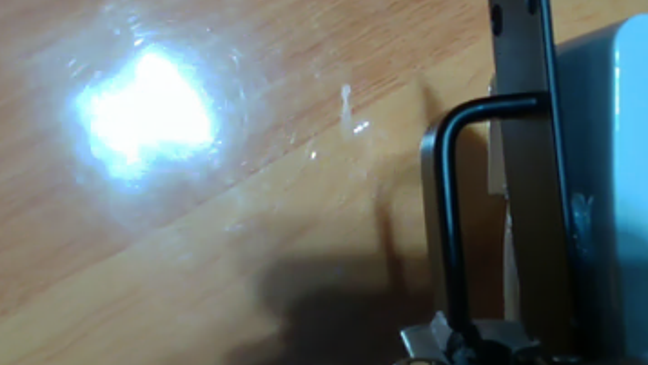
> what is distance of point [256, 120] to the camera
about 366 millimetres
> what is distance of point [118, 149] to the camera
about 359 millimetres
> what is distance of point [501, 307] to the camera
about 377 millimetres
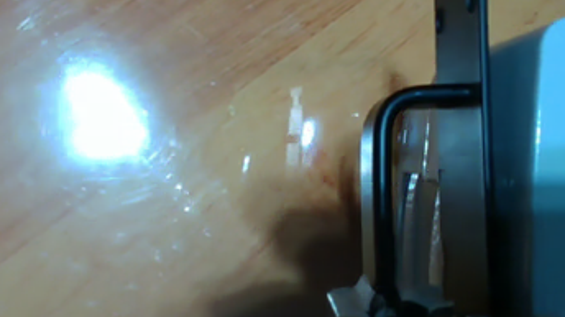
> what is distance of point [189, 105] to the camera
about 364 millimetres
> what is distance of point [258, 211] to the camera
about 368 millimetres
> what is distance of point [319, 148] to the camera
about 373 millimetres
